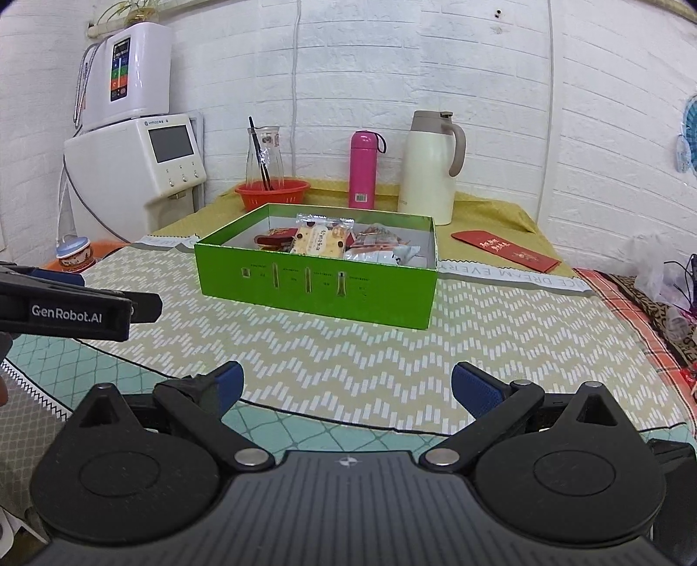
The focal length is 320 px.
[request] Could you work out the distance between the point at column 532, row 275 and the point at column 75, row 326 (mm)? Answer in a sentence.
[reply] From the point at column 532, row 275 to the point at column 75, row 326 it is 555 mm.
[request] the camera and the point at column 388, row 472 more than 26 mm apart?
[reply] Yes
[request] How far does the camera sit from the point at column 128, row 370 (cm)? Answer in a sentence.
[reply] The estimated depth of the point at column 128, row 370 from the camera is 25.1 cm.
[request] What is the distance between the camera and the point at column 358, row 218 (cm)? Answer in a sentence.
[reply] The point at column 358, row 218 lies at roughly 51.0 cm from the camera.
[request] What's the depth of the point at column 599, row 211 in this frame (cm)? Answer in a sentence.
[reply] The range from the camera to the point at column 599, row 211 is 69.5 cm.
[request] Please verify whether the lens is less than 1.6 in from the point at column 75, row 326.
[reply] No
